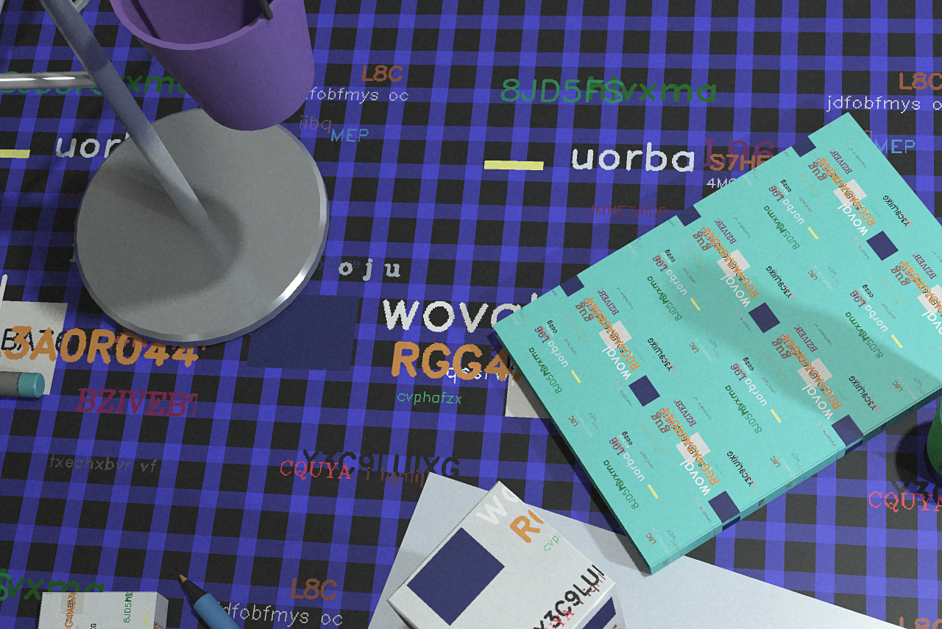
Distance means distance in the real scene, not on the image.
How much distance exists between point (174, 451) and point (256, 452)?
0.157 ft

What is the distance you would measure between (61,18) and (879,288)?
0.452 meters

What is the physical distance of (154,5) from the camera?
74.0 cm

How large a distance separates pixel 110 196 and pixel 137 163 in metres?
0.026

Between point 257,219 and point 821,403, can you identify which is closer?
point 821,403

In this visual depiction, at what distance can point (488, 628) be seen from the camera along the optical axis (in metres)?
0.684

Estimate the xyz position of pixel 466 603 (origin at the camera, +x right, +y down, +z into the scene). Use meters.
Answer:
(-0.002, 0.119, 0.689)

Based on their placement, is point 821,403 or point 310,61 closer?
point 310,61

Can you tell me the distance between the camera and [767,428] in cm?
89.0

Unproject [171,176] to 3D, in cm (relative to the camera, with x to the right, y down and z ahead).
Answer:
(-16.6, -7.7, 92.9)

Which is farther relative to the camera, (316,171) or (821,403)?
(316,171)

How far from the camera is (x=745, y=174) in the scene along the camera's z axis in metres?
0.949

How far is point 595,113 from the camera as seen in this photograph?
3.268 feet

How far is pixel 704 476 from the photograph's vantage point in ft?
2.902

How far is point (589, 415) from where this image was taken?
906mm

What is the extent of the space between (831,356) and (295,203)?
32.2cm

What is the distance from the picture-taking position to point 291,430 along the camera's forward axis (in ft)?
3.098

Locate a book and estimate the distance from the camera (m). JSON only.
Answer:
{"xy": [742, 341], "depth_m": 0.911}
